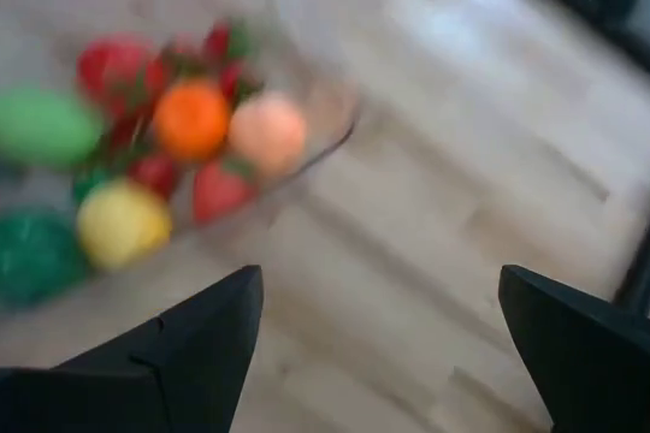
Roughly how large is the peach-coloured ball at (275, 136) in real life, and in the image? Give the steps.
Actual size ≈ 5.5 cm
Edge pixels: (239, 106), (300, 157)
Apparent size = √((300 − 239)² + (157 − 106)²) = 80 px
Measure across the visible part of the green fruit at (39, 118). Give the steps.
Actual size ≈ 5.0 cm
Edge pixels: (33, 164), (44, 90)
Apparent size = √((44 − 33)² + (164 − 90)²) = 75 px
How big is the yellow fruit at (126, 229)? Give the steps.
Actual size ≈ 5.0 cm
Edge pixels: (103, 186), (141, 256)
Apparent size = √((141 − 103)² + (256 − 186)²) = 80 px
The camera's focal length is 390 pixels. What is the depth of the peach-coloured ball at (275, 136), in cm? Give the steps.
Distance from the camera = focal length × actual size ÷ apparent size = 390 × 5.5 ÷ 80 = 26.8 cm
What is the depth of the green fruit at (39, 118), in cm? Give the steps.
Distance from the camera = focal length × actual size ÷ apparent size = 390 × 5.0 ÷ 75 = 26.0 cm
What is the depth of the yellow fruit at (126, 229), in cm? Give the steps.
Distance from the camera = focal length × actual size ÷ apparent size = 390 × 5.0 ÷ 80 = 24.4 cm
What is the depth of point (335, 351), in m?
0.296
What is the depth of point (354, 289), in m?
0.308
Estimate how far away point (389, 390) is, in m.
0.298
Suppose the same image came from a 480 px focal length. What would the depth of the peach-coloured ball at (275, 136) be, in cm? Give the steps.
Distance from the camera = focal length × actual size ÷ apparent size = 480 × 5.5 ÷ 80 = 33.0 cm
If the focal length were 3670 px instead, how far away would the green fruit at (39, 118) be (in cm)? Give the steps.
Distance from the camera = focal length × actual size ÷ apparent size = 3670 × 5.0 ÷ 75 = 244.7 cm
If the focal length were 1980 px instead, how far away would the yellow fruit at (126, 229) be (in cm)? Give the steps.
Distance from the camera = focal length × actual size ÷ apparent size = 1980 × 5.0 ÷ 80 = 123.8 cm
